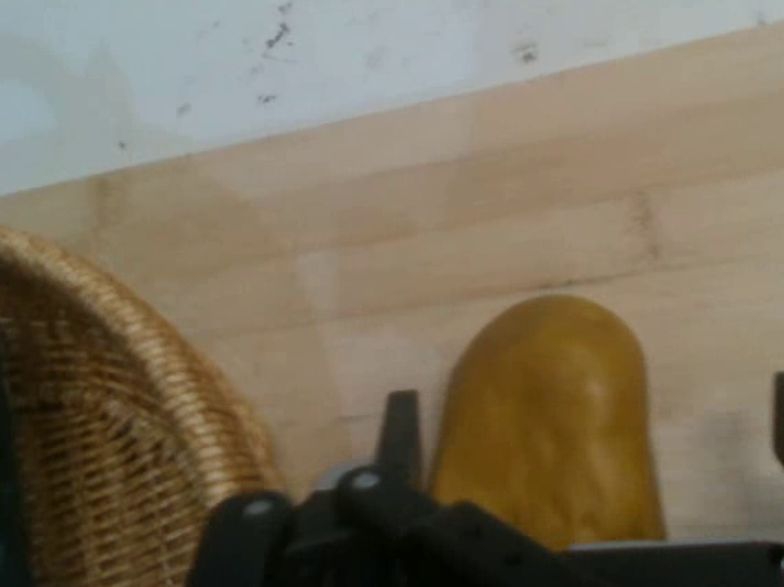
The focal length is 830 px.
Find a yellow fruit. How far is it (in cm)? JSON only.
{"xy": [545, 444], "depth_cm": 19.4}
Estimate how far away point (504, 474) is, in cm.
19.5
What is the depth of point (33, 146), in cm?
34.8
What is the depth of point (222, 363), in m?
0.281
